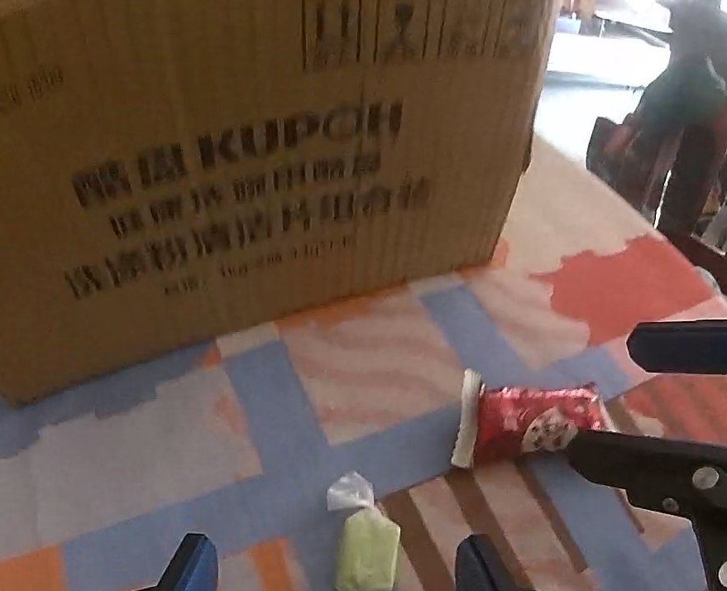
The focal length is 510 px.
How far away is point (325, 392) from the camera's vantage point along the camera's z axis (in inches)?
7.39

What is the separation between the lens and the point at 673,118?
42.3 cm

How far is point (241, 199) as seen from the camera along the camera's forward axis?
160 millimetres

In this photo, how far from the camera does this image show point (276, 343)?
204 millimetres

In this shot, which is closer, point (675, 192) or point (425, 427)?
point (425, 427)

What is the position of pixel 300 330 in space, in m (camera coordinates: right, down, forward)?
(-0.026, 0.014, 0.209)

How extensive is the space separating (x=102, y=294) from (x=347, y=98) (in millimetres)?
103

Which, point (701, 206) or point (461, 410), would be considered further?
point (701, 206)

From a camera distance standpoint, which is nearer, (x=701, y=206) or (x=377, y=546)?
(x=377, y=546)

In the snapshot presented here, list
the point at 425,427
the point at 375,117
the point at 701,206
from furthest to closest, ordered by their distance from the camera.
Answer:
the point at 701,206, the point at 425,427, the point at 375,117

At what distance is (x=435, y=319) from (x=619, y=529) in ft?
0.371

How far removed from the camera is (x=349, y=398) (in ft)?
0.610

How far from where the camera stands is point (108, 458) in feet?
0.537

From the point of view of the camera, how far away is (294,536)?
14.7 centimetres

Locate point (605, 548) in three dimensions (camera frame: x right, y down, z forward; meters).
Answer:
(0.086, 0.082, 0.145)

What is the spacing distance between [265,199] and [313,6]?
6.7 cm

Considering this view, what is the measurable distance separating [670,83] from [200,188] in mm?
488

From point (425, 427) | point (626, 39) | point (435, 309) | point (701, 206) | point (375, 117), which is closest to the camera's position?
point (375, 117)

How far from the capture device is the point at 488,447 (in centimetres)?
16.1

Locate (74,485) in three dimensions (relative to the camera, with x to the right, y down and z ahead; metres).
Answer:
(-0.107, 0.065, 0.155)

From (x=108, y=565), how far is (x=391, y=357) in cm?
13.1

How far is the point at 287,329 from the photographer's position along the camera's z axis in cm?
20.9

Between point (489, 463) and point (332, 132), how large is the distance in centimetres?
12.3
